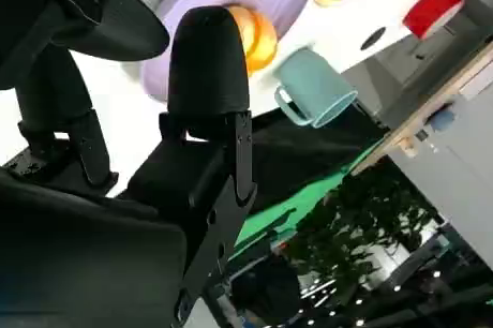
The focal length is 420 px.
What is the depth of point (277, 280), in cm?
362.7
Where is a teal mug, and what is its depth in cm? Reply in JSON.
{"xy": [317, 90], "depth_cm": 57.3}
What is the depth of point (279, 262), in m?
3.740
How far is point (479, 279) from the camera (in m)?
4.482
